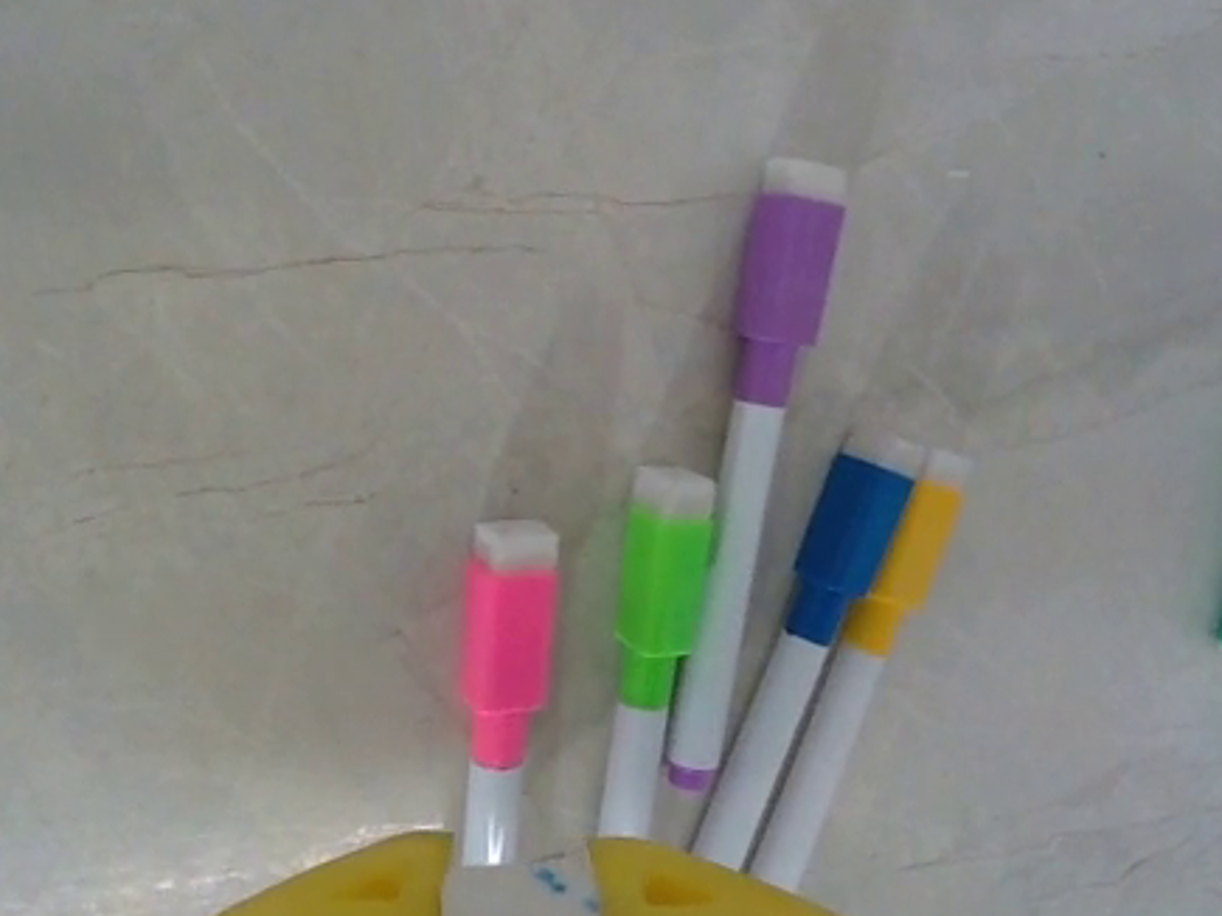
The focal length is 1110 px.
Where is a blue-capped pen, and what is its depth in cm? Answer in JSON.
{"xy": [866, 481], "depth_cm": 20.0}
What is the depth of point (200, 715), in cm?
16.9
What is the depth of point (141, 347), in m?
0.152
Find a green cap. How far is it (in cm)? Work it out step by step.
Pixel: (667, 543)
Opposite edges: (645, 706), (678, 469)
Apparent size = √((678 - 645)² + (706 - 469)²) = 239 px
True size ≈ 4.2 cm
Depth = focal length × true size / apparent size = 1110 × 4.2 / 239 = 19.5 cm
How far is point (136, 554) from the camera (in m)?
0.159
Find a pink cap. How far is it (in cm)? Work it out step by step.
Pixel: (512, 571)
Opposite edges: (501, 769), (516, 522)
Apparent size = √((516 - 501)² + (769 - 522)²) = 247 px
True size ≈ 4.2 cm
Depth = focal length × true size / apparent size = 1110 × 4.2 / 247 = 18.9 cm
